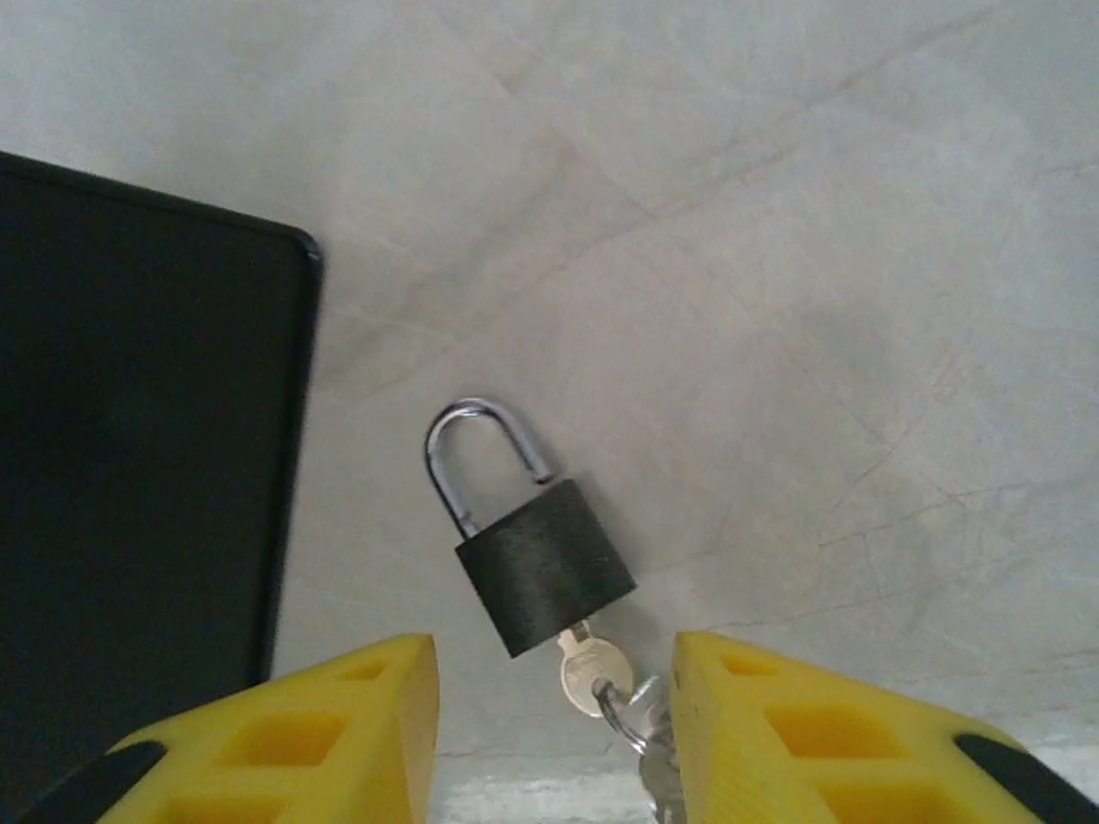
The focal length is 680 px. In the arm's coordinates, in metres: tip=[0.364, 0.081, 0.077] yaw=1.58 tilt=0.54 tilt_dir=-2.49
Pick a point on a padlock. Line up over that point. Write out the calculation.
Padlock: pixel (543, 567)
Where the gripper would land: (646, 557)
Gap right in the picture: about -0.021 m
Gap up in the picture: about -0.001 m
Picture right, in the arm's axes = (cos(yaw), sin(yaw)) = (cos(1.58), sin(1.58)) = (-0.009, 1.000)
Picture up, in the arm's axes = (-sin(yaw), cos(yaw)) = (-1.000, -0.009)
Move = gap right * picture right + gap up * picture up = -0.021 * (-0.009, 1.000) + (-0.001) * (-1.000, -0.009) = (0.001, -0.021) m
Goal = tip + move = (0.364, 0.081) + (0.001, -0.021) = (0.365, 0.060) m
Distance to move = sqrt(0.001^2 + (-0.021)^2) = 0.021 m
Lined up before moving (within 0.02 m)? 0.021 >= 0.02, so no
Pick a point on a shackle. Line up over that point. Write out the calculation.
Shackle: pixel (471, 407)
Where the gripper would land: (646, 557)
Gap right in the picture: about -0.043 m
Gap up in the picture: about 0.034 m
Picture right, in the arm's axes = (cos(yaw), sin(yaw)) = (cos(1.58), sin(1.58)) = (-0.009, 1.000)
Picture up, in the arm's axes = (-sin(yaw), cos(yaw)) = (-1.000, -0.009)
Move = gap right * picture right + gap up * picture up = -0.043 * (-0.009, 1.000) + 0.034 * (-1.000, -0.009) = (-0.034, -0.043) m
Goal = tip + move = (0.364, 0.081) + (-0.034, -0.043) = (0.330, 0.038) m
Distance to move = sqrt((-0.034)^2 + (-0.043)^2) = 0.055 m
Lined up before moving (within 0.02 m)? 0.055 >= 0.02, so no
